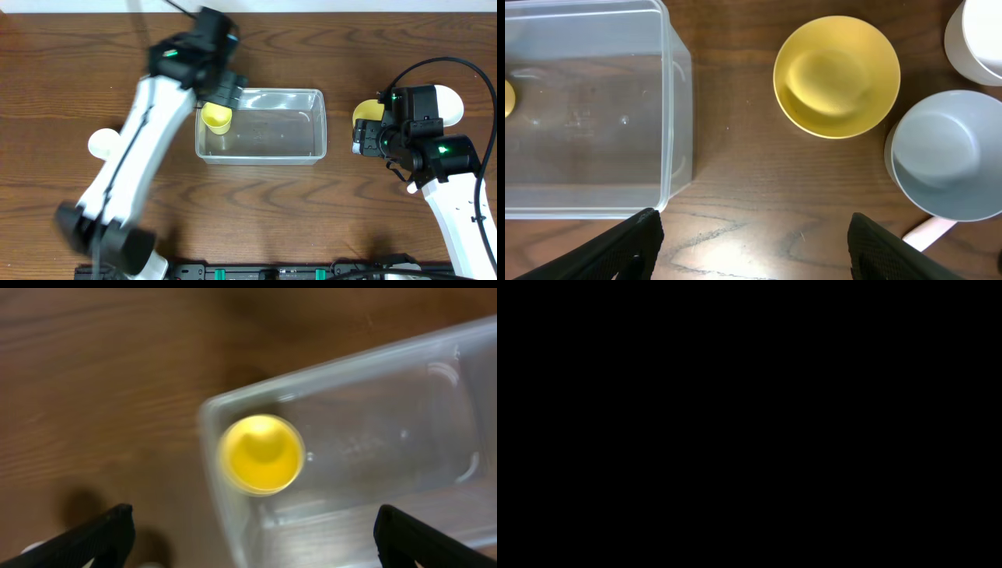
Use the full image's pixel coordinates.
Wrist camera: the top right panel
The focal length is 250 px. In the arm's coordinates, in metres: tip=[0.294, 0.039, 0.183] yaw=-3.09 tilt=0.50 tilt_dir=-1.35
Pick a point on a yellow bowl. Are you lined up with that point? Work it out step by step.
Yellow bowl: pixel (838, 74)
Spot straight below the gripper: (768, 181)
Gap right in the picture ≈ 0.079 m
Gap up in the picture ≈ 0.120 m
Picture right, in the arm's axes = (cos(yaw), sin(yaw)) = (cos(-3.09), sin(-3.09)) = (-0.999, -0.052)
Picture up, in the arm's axes = (-sin(yaw), cos(yaw)) = (0.052, -0.999)
Move = gap right · picture right + gap up · picture up = 0.079 · (-0.999, -0.052) + 0.120 · (0.052, -0.999) = (-0.073, -0.124) m
New position = tip + move = (0.294, 0.039) + (-0.073, -0.124) = (0.221, -0.085) m
Length of the move = √((-0.073)² + (-0.124)²) = 0.144 m
Lined up (within 0.02 m)? 0.144 ≥ 0.02, so no
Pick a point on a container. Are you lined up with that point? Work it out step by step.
Container: pixel (670, 93)
Spot straight below the gripper: (768, 181)
Gap right in the picture ≈ -0.078 m
Gap up in the picture ≈ 0.079 m
Picture right, in the arm's axes = (cos(yaw), sin(yaw)) = (cos(-3.09), sin(-3.09)) = (-0.999, -0.052)
Picture up, in the arm's axes = (-sin(yaw), cos(yaw)) = (0.052, -0.999)
Move = gap right · picture right + gap up · picture up = -0.078 · (-0.999, -0.052) + 0.079 · (0.052, -0.999) = (0.082, -0.075) m
New position = tip + move = (0.294, 0.039) + (0.082, -0.075) = (0.376, -0.036) m
Length of the move = √(0.082² + (-0.075)²) = 0.111 m
Lined up (within 0.02 m)? 0.111 ≥ 0.02, so no
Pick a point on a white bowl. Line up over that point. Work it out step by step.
White bowl: pixel (978, 39)
Spot straight below the gripper: (768, 181)
Gap right in the picture ≈ 0.228 m
Gap up in the picture ≈ 0.156 m
Picture right, in the arm's axes = (cos(yaw), sin(yaw)) = (cos(-3.09), sin(-3.09)) = (-0.999, -0.052)
Picture up, in the arm's axes = (-sin(yaw), cos(yaw)) = (0.052, -0.999)
Move = gap right · picture right + gap up · picture up = 0.228 · (-0.999, -0.052) + 0.156 · (0.052, -0.999) = (-0.220, -0.168) m
New position = tip + move = (0.294, 0.039) + (-0.220, -0.168) = (0.074, -0.129) m
Length of the move = √((-0.220)² + (-0.168)²) = 0.277 m
Lined up before moving (within 0.02 m)? 0.277 ≥ 0.02, so no
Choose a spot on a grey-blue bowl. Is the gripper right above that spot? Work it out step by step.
Grey-blue bowl: pixel (944, 156)
Spot straight below the gripper: (768, 181)
Gap right in the picture ≈ 0.191 m
Gap up in the picture ≈ 0.029 m
Picture right, in the arm's axes = (cos(yaw), sin(yaw)) = (cos(-3.09), sin(-3.09)) = (-0.999, -0.052)
Picture up, in the arm's axes = (-sin(yaw), cos(yaw)) = (0.052, -0.999)
Move = gap right · picture right + gap up · picture up = 0.191 · (-0.999, -0.052) + 0.029 · (0.052, -0.999) = (-0.189, -0.039) m
New position = tip + move = (0.294, 0.039) + (-0.189, -0.039) = (0.105, 0.000) m
Length of the move = √((-0.189)² + (-0.039)²) = 0.193 m
Lined up (within 0.02 m)? 0.193 ≥ 0.02, so no
